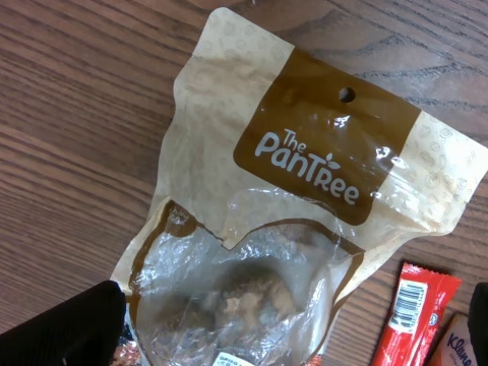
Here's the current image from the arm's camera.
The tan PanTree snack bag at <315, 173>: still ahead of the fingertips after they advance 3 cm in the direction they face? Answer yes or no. Yes
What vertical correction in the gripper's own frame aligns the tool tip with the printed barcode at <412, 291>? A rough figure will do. Down 7 cm
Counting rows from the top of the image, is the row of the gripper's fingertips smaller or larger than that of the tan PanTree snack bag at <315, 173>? Larger
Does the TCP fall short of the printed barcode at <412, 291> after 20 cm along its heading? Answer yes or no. No
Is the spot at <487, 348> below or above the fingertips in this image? Below
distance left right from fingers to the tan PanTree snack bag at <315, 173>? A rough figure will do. Right 1 cm
